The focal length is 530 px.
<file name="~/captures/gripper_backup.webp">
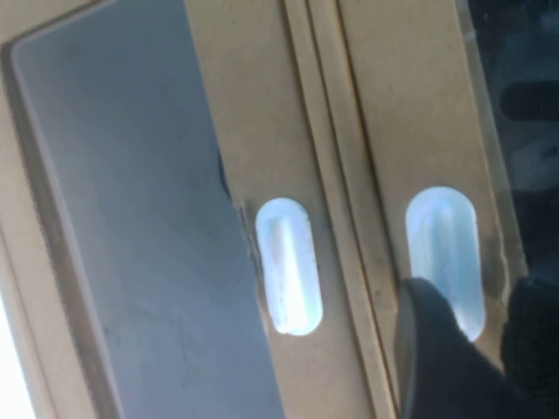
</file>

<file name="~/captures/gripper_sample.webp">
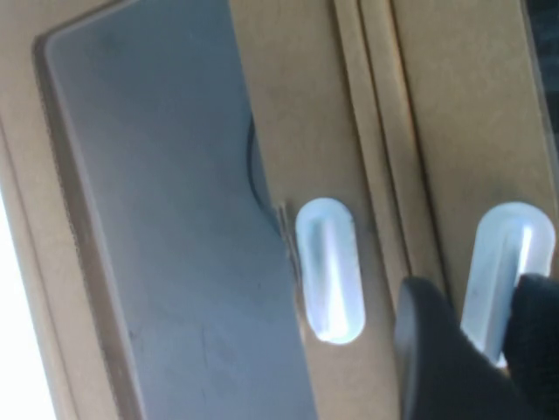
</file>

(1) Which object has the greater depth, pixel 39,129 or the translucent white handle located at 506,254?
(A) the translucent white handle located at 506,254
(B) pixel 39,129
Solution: B
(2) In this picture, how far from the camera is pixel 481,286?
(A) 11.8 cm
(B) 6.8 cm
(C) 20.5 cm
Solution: A
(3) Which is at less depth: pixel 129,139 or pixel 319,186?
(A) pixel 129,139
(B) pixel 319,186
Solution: B
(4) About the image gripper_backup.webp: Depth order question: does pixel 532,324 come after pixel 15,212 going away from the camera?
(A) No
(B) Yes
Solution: A
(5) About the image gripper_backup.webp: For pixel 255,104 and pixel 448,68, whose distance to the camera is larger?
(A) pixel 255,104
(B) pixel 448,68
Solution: A
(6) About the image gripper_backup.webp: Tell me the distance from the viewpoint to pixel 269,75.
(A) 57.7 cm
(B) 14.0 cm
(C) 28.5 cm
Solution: B
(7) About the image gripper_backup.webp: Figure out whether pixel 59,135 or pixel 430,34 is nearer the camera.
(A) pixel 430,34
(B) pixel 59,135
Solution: A
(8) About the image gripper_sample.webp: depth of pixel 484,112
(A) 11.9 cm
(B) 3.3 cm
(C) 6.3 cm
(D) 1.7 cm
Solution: A
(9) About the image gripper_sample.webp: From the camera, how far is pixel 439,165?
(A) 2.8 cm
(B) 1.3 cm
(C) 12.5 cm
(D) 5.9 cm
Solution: C
